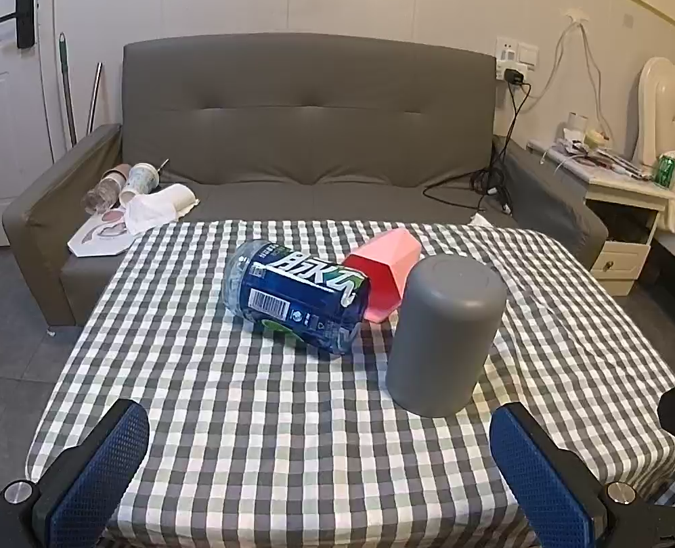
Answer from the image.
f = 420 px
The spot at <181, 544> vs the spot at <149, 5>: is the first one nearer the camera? Yep
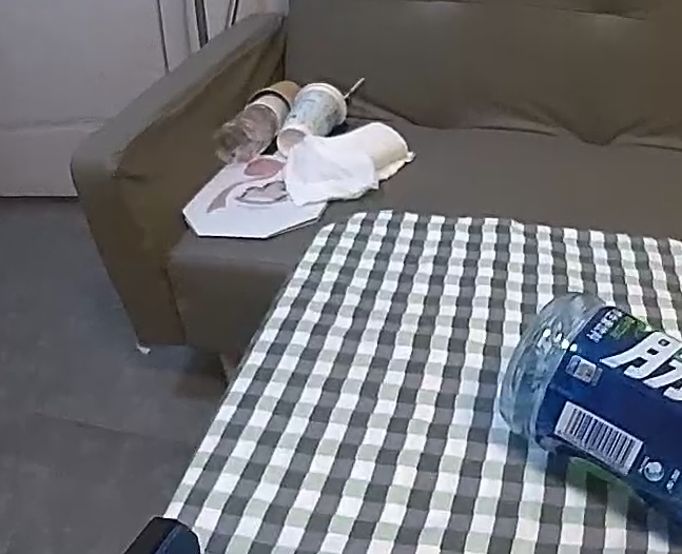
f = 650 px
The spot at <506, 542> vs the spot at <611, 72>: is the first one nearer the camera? Yep
